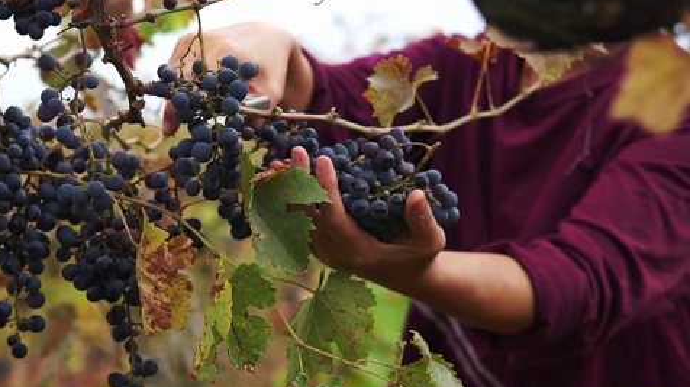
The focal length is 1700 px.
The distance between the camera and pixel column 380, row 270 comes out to 1.28 m.
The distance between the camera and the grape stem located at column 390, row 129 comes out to 1.25 m.
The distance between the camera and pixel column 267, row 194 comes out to 1.16 m.
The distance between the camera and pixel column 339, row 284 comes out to 1.23 m.
